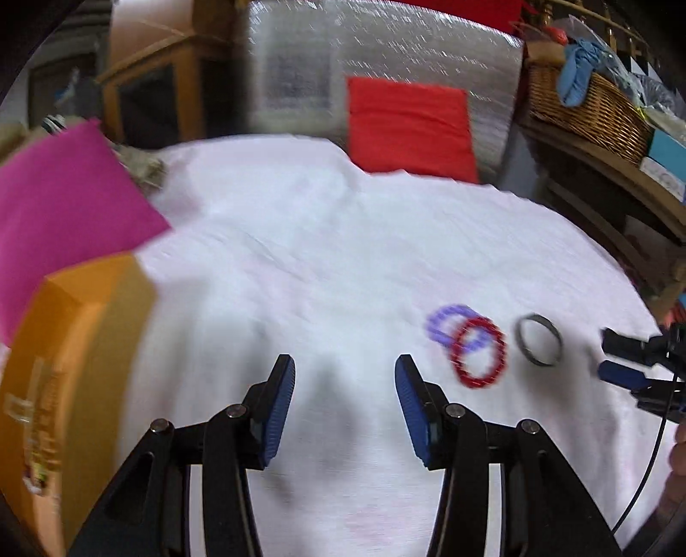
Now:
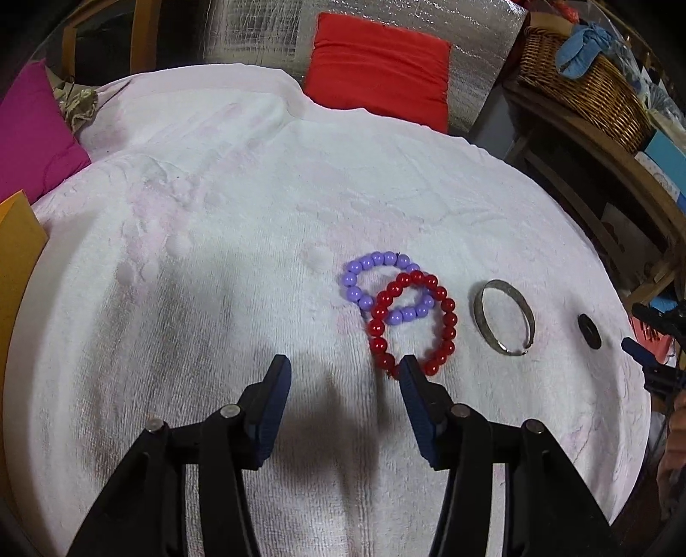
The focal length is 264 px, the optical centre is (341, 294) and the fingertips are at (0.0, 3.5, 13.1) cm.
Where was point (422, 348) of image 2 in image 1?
[485, 366]
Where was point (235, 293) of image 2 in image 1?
[356, 344]
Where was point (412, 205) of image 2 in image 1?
[465, 265]
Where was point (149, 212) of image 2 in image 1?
[268, 281]
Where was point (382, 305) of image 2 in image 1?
[456, 341]
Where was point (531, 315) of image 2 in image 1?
[560, 337]
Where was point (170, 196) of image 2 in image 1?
[282, 268]
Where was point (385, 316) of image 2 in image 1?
[458, 349]
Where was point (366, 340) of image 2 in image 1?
[448, 367]
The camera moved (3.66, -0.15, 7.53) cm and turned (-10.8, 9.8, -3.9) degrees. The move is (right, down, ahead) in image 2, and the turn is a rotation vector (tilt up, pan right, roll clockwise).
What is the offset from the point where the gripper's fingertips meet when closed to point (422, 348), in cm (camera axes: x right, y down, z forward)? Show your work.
In image 1: (485, 366)
Lens distortion: too large to triangulate
Depth by eye ~ 14.4 cm
Right of the camera ~ 4.6 cm
Down from the camera ~ 3.1 cm
From the fingertips = (right, down, depth) - fingertips = (4.6, 3.1, 14.4) - (0.0, 3.5, 13.1) = (4.6, -0.4, 1.3) cm
Would the fingertips close on that exact spot? maybe
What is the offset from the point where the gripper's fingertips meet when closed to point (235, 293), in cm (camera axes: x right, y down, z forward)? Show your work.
In image 1: (356, 344)
Lens distortion: too large to triangulate
Depth by eye ~ 14.1 cm
Right of the camera ~ -6.0 cm
Down from the camera ~ 0.0 cm
From the fingertips = (right, down, depth) - fingertips = (-6.0, 0.0, 14.1) - (0.0, 3.5, 13.1) = (-6.0, -3.5, 1.0) cm
Would the fingertips close on that exact spot? no
